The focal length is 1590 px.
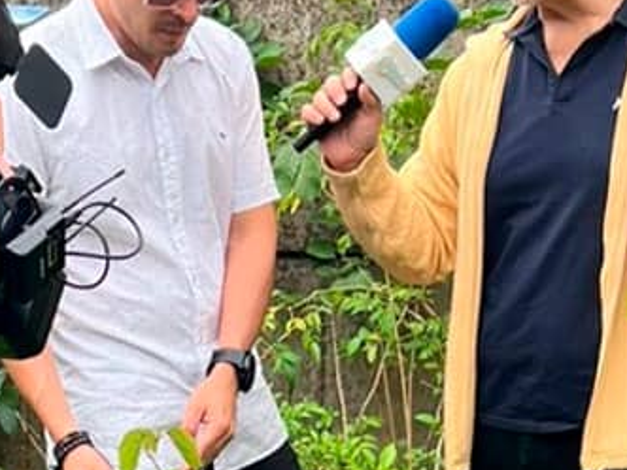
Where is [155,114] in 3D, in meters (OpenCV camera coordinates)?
(-0.26, -0.20, 2.61)

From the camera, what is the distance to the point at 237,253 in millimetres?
2728

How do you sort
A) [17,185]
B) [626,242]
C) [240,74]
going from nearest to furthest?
[17,185], [626,242], [240,74]

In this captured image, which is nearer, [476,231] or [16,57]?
[16,57]

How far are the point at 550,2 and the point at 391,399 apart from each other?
5.27ft

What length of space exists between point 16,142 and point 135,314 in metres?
0.34

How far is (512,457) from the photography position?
96.7 inches

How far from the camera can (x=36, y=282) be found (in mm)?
1689

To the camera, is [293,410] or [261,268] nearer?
[261,268]

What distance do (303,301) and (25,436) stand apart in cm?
82

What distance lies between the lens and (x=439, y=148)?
8.71 ft

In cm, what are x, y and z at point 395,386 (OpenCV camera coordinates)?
(19, 36, 386)

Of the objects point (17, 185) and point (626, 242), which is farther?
point (626, 242)

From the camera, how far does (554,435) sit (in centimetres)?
242

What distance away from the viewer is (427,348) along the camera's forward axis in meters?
3.53

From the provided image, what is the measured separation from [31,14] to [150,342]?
2.03 ft

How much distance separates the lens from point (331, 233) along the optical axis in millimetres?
3826

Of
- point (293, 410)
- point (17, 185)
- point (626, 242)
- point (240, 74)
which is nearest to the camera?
point (17, 185)

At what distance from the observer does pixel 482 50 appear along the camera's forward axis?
2.57 metres

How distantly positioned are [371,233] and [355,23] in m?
1.33

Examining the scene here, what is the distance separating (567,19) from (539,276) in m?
0.40

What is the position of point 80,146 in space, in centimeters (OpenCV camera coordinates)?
(-38, -14, 255)

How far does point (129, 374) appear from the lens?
255cm
